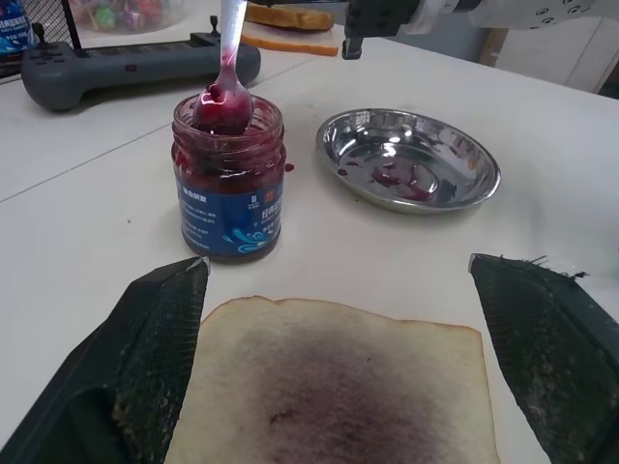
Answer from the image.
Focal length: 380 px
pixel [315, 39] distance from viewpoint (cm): 55.7
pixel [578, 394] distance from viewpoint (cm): 6.2
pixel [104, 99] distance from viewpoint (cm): 35.7
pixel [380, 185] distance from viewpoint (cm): 29.3
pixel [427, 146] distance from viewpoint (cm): 33.1
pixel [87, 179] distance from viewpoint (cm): 26.5
